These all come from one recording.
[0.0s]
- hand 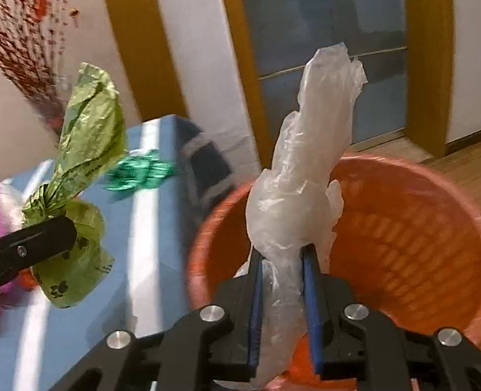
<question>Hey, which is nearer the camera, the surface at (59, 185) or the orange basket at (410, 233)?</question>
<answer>surface at (59, 185)</answer>
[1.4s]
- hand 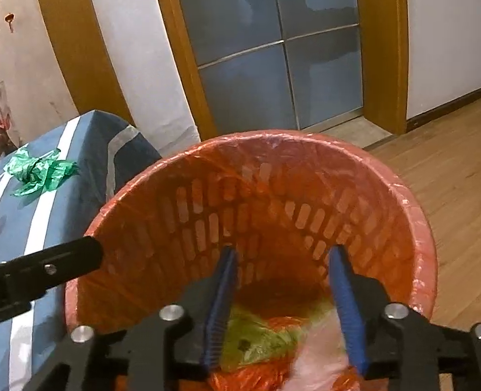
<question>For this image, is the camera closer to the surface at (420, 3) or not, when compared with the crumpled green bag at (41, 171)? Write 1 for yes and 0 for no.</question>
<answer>0</answer>
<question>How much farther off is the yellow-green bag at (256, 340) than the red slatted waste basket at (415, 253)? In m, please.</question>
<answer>0.175</answer>
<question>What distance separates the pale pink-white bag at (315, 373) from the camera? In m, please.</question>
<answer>0.289</answer>
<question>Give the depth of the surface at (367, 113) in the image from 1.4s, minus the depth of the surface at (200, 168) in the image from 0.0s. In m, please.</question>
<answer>0.946</answer>
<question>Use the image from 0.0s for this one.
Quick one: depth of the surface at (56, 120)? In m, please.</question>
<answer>0.619</answer>
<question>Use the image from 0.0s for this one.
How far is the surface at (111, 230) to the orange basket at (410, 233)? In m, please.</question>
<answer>0.352</answer>
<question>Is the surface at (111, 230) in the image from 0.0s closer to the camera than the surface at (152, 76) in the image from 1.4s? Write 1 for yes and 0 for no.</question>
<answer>1</answer>
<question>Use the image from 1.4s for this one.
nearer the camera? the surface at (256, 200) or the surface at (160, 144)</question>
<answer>surface at (256, 200)</answer>
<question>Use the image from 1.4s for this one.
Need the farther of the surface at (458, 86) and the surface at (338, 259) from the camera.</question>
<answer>surface at (458, 86)</answer>
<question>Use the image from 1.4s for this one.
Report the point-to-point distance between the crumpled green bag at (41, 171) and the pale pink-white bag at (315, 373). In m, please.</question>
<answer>0.403</answer>
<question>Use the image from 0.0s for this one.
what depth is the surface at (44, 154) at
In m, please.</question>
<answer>0.952</answer>
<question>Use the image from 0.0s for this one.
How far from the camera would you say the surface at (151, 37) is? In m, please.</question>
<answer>0.826</answer>
